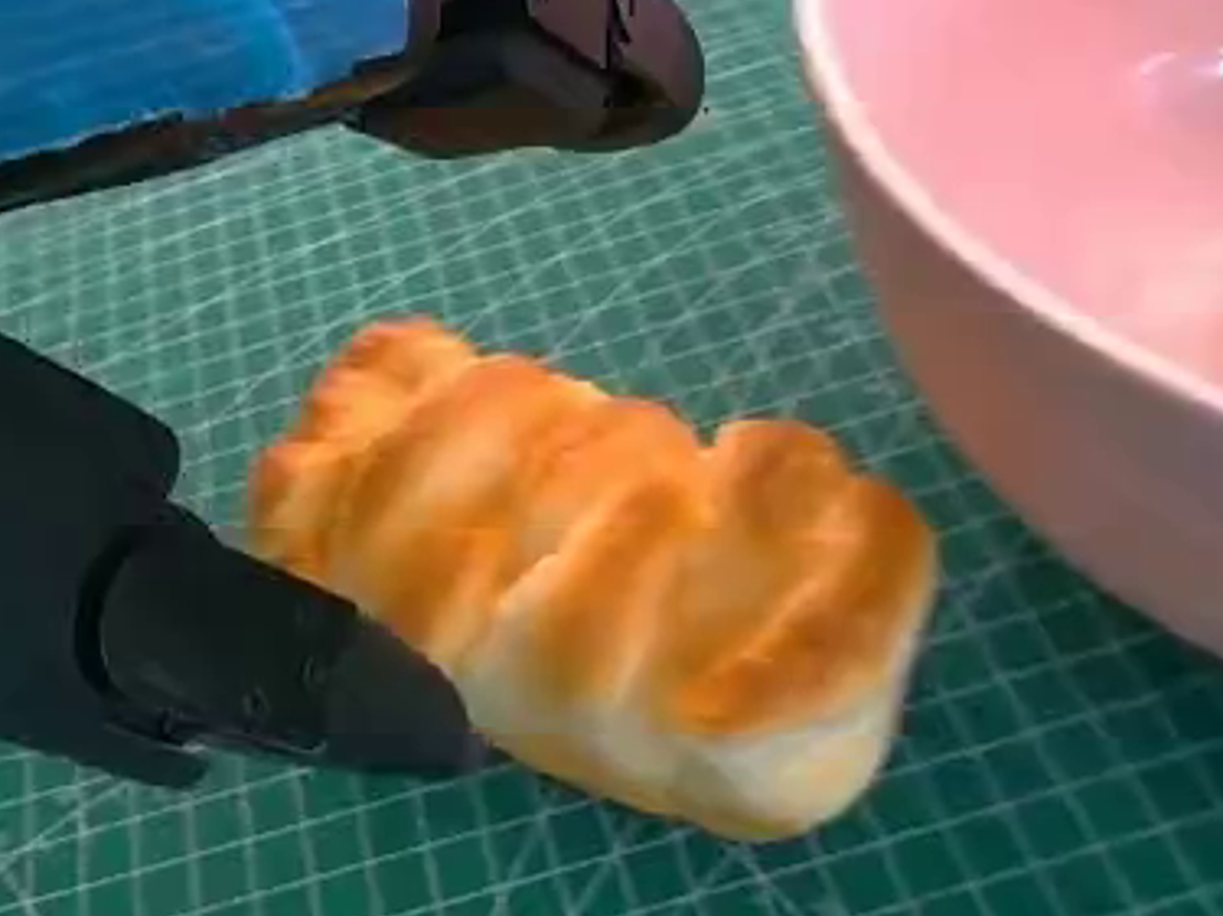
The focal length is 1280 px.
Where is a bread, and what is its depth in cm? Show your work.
Position in the image: (673, 617)
Edge pixels: (252, 477), (906, 671)
Span in pixels = sqrt((906 - 252)**2 + (671 - 477)**2) = 682 px
Actual span ~ 10.3 cm
Depth = focal length * actual span / span in pixels = 1280 * 10.3 / 682 = 19.3 cm
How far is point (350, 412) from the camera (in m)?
0.208
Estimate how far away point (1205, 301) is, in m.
0.234
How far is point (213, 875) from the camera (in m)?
0.211
